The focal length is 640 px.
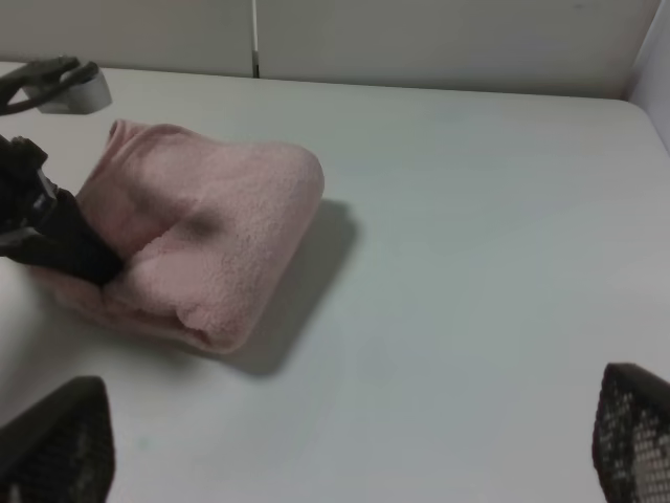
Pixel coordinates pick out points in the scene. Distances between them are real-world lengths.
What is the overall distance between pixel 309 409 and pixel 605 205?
32.3 centimetres

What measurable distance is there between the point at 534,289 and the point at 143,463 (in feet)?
0.981

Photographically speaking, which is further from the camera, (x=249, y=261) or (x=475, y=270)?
(x=475, y=270)

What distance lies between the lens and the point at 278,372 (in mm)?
421

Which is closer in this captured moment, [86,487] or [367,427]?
[86,487]

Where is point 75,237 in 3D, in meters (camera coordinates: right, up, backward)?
(-0.161, 0.010, -0.398)

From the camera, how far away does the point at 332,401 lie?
0.409 meters

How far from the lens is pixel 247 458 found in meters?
0.381

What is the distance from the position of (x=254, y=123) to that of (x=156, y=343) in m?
0.263

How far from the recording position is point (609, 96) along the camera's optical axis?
700 millimetres

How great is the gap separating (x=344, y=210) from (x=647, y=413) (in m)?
0.427

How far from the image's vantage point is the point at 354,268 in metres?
0.487

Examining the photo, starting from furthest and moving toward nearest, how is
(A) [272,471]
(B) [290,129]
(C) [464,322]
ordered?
(B) [290,129] > (C) [464,322] > (A) [272,471]

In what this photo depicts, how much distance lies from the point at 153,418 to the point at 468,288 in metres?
0.240

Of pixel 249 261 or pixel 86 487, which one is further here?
pixel 249 261

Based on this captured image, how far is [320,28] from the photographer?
2.093 ft

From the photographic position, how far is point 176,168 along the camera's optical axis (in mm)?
466

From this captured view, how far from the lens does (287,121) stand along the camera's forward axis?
0.618 metres

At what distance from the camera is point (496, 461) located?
38.9 centimetres

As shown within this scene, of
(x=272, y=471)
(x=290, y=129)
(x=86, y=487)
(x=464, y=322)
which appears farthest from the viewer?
(x=290, y=129)

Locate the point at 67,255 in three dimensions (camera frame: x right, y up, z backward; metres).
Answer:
(-0.168, -0.001, -0.401)

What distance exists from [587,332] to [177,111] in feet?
1.368

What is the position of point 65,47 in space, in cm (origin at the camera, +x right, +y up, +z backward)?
(-27.7, 21.0, -65.8)
